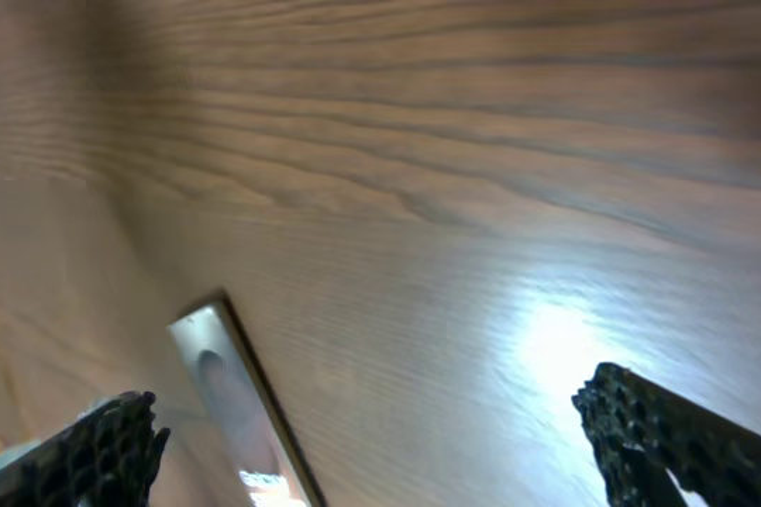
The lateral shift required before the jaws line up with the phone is ten centimetres left.
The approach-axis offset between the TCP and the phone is nineteen centimetres.
